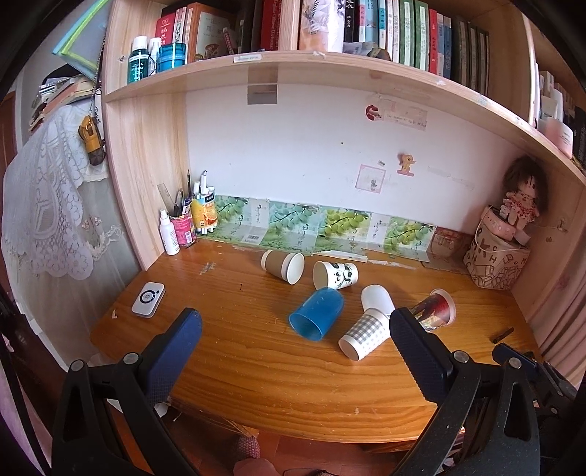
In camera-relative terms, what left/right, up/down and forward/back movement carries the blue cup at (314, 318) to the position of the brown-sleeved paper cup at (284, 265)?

left by 6 centimeters, up by 8 centimeters, forward by 12 centimeters

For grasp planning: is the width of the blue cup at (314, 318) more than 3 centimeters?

yes

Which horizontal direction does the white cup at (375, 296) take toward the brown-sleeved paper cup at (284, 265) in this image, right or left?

left

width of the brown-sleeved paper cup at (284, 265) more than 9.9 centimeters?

no

